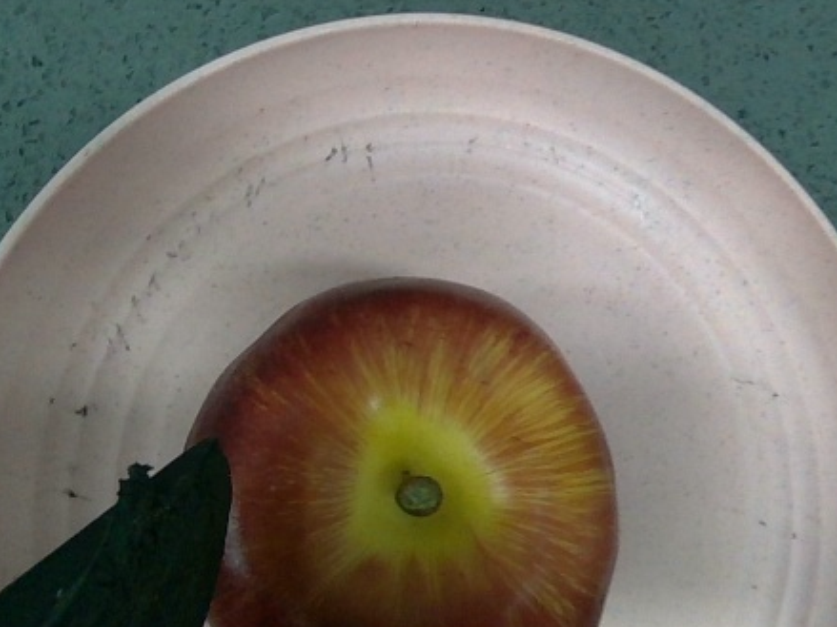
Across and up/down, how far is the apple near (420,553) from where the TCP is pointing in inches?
left: 0.7in and down: 0.6in
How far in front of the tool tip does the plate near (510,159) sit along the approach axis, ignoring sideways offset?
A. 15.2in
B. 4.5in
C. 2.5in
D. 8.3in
B
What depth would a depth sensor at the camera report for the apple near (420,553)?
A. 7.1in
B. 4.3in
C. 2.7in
B
